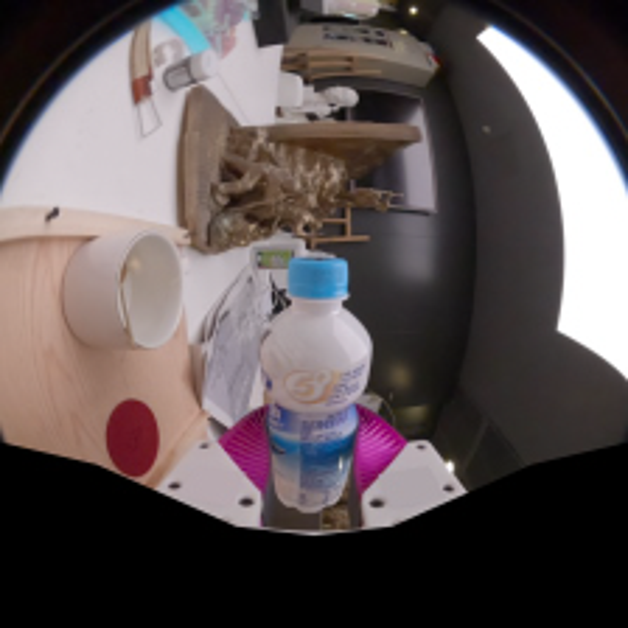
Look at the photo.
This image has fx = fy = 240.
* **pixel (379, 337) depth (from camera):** 253cm
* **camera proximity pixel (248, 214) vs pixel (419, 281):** Pixel (248, 214)
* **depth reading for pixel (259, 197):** 34cm
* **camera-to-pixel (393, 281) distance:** 238cm
